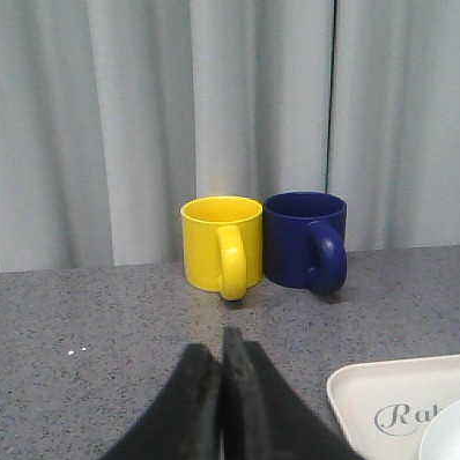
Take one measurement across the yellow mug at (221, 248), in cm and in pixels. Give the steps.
Actual span ≈ 8.3 cm
Opposite edges: (184, 248), (261, 248)
Span in the image = 261 − 184 = 77 px
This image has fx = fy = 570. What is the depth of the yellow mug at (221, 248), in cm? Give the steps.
Depth = focal length × actual span ÷ span in the image = 570 × 8.3 ÷ 77 = 61.4 cm
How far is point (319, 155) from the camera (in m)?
0.638
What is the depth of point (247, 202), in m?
0.628
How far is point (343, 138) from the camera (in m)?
0.626
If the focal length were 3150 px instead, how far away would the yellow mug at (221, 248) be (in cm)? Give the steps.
Depth = focal length × actual span ÷ span in the image = 3150 × 8.3 ÷ 77 = 339.5 cm
